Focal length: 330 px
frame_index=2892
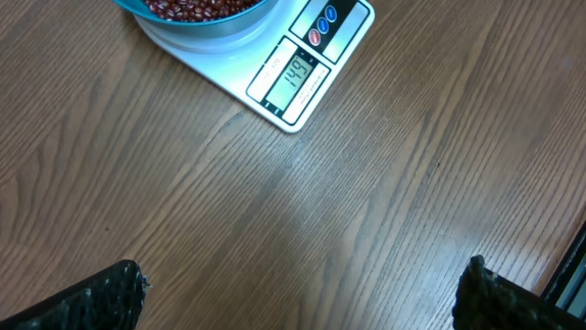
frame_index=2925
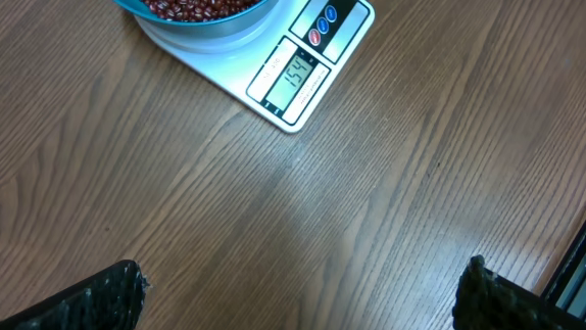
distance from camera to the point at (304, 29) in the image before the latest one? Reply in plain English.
Looks like 0.314 m.
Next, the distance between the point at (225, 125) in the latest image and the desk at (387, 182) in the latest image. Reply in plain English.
My estimate is 0.170 m.
